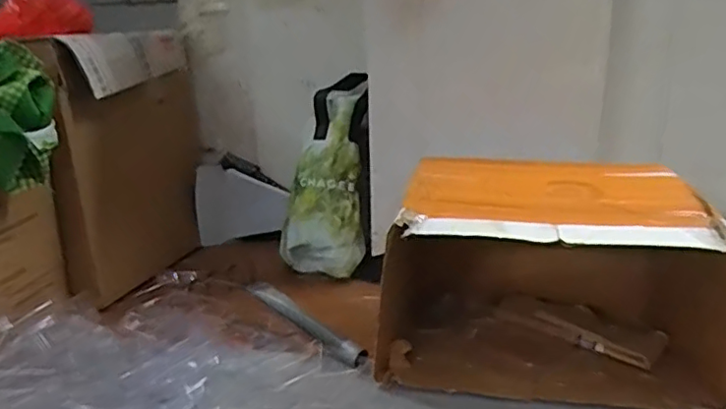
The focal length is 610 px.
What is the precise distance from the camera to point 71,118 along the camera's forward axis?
822mm

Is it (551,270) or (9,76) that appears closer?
(9,76)

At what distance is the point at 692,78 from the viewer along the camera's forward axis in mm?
964

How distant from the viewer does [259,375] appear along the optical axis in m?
0.718

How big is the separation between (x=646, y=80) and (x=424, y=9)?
0.386 meters

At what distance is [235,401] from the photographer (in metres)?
0.650

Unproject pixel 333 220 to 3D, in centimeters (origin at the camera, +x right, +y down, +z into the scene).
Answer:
(-4.6, 2.6, 96.4)

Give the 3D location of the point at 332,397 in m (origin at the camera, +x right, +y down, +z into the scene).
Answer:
(-0.033, 0.207, 0.651)

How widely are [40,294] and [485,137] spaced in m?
0.694

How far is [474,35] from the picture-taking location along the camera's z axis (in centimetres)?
89.7

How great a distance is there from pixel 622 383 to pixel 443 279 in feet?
0.878

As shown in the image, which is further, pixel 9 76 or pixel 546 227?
pixel 9 76

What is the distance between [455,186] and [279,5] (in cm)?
57.9

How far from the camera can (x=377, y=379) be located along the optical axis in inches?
27.09

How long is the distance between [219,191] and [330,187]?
25.4 cm

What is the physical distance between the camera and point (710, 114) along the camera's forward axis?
0.972 metres

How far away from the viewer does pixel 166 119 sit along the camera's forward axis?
1.050m

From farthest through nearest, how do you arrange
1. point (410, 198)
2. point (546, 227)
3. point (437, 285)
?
1. point (437, 285)
2. point (410, 198)
3. point (546, 227)

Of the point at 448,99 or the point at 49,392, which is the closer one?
the point at 49,392

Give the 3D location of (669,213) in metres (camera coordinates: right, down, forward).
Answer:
(0.317, 0.010, 0.628)

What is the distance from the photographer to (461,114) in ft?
3.105

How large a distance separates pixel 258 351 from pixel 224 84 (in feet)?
1.956

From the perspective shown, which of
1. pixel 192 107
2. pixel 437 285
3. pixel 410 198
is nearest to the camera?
pixel 410 198
